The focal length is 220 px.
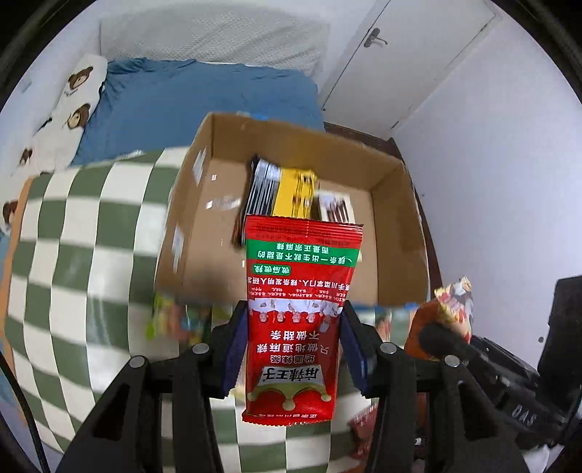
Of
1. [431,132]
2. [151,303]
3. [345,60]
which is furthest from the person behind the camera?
[431,132]

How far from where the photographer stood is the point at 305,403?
9.8 centimetres

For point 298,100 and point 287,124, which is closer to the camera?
point 287,124

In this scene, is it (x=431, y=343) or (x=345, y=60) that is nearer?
(x=431, y=343)

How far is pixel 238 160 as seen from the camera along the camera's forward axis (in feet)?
1.142

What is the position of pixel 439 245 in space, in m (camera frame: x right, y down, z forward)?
(1.198, 0.000, 1.551)

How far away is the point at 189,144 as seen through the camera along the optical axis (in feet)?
2.432

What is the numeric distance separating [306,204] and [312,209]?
21mm

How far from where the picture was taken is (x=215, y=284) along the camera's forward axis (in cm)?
29.0

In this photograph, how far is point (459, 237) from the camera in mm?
1355

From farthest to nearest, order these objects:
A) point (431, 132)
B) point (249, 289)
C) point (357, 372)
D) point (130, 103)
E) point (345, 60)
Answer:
1. point (431, 132)
2. point (345, 60)
3. point (130, 103)
4. point (249, 289)
5. point (357, 372)

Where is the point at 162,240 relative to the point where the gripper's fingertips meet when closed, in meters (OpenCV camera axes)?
(-0.128, -0.039, 0.062)

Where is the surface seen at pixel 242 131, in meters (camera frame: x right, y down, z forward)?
(-0.075, -0.166, 0.291)

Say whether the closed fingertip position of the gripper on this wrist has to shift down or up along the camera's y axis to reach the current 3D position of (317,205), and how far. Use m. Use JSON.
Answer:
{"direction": "up", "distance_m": 0.098}

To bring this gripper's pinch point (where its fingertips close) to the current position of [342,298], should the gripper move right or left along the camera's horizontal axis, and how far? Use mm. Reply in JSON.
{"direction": "right", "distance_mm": 26}

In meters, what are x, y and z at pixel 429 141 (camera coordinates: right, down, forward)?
(1.172, -0.895, 1.507)

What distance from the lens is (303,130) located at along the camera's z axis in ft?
0.956

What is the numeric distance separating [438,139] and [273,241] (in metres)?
1.985

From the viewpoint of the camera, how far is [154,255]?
10.51 inches

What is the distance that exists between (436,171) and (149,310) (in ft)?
6.554

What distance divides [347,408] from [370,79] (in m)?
1.921

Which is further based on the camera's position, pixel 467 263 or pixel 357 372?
pixel 467 263

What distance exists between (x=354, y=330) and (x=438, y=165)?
1.933 meters

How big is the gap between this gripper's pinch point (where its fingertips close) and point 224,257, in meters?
0.201

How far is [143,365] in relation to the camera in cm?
6.2

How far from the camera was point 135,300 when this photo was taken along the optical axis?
0.796 ft

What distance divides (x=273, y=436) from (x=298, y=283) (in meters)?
0.311
